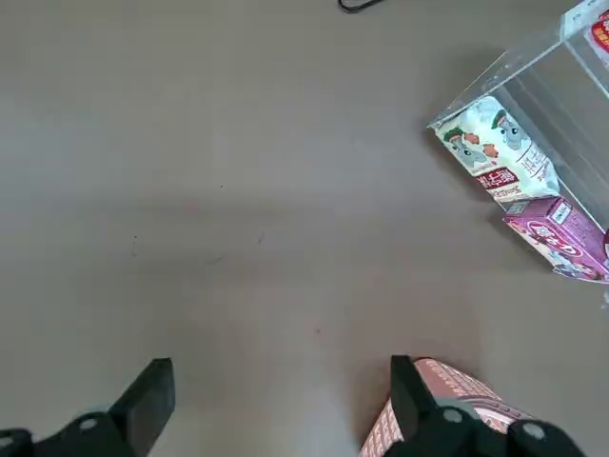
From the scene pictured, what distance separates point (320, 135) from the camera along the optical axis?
0.56m

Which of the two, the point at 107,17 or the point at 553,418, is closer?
the point at 107,17

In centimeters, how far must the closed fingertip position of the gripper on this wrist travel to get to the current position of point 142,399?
5.9

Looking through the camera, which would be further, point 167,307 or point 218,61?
point 167,307

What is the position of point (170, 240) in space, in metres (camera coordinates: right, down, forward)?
(-0.209, 0.016, 0.571)

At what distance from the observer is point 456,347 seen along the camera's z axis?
600mm

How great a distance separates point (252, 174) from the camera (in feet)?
1.84

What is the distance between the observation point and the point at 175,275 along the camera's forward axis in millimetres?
578

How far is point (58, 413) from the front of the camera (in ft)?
1.96

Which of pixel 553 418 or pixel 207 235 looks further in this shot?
pixel 553 418

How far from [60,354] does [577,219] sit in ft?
2.54

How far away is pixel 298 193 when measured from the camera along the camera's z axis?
565 millimetres

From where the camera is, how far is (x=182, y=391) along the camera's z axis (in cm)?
59.8

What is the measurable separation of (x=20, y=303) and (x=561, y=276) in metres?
0.86

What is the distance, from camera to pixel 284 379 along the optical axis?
23.69 inches

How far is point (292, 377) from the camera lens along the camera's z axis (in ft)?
1.97

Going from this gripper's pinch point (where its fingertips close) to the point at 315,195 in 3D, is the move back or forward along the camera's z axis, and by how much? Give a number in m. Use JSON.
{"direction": "forward", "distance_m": 0.410}

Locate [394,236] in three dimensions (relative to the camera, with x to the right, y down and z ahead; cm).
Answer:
(13.8, 1.0, 57.6)

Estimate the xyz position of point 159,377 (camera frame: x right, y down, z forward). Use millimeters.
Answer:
(-51, 52, 129)

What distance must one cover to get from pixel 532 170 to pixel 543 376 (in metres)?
0.37

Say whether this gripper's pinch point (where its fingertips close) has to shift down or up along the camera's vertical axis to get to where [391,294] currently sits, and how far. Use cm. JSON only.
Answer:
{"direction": "down", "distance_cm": 4.8}

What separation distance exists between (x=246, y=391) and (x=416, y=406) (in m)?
0.56

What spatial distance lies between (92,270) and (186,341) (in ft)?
0.60

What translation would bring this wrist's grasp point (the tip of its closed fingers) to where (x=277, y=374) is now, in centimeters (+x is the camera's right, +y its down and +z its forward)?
(-3.8, 18.1, 44.5)

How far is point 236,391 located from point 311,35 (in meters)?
0.57
